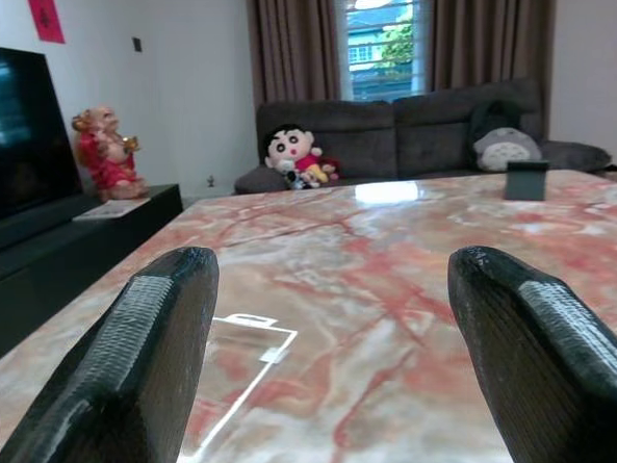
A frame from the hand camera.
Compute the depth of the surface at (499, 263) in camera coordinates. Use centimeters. 8.3 cm
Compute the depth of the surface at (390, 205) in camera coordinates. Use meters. 0.805 m
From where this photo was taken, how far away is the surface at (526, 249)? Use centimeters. 54.2 cm
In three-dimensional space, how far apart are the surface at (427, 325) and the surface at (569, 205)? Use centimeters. 46.7 cm
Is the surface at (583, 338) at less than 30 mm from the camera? No
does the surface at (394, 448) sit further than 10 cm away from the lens Yes
